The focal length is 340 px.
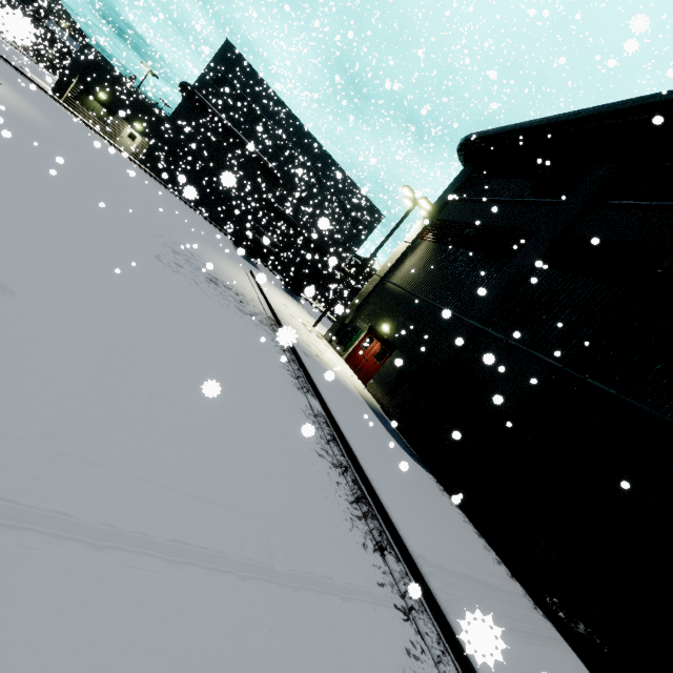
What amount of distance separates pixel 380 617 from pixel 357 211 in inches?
1758

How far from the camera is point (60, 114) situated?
2409 centimetres

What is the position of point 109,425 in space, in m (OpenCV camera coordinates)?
(-2.35, 0.92, 3.49)

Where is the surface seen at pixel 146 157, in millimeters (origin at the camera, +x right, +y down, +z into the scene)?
(-19407, -18332, 34406)

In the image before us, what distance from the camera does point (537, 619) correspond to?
6566mm

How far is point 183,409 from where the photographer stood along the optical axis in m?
4.64

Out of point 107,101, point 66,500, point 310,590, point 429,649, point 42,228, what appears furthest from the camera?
point 107,101

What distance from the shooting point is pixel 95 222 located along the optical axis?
29.1ft

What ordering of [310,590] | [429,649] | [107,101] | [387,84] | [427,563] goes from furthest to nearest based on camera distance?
[107,101] → [387,84] → [427,563] → [429,649] → [310,590]

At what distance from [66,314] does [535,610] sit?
10.0 metres

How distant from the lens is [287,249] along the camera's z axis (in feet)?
141

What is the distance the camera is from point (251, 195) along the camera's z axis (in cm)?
3912

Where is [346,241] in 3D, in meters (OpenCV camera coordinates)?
(1.34, -12.74, 45.03)

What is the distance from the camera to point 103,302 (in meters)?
5.57

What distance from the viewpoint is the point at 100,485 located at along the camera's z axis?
2.87m

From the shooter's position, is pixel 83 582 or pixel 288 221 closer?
pixel 83 582

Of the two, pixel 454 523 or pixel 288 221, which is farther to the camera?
pixel 288 221

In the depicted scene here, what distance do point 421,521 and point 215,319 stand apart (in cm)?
691

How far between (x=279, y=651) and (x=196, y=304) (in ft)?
25.9

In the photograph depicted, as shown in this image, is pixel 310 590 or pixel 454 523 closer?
pixel 310 590

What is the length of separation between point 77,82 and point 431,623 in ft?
149

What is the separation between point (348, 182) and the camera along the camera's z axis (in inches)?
1663

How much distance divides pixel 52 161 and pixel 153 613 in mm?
14135
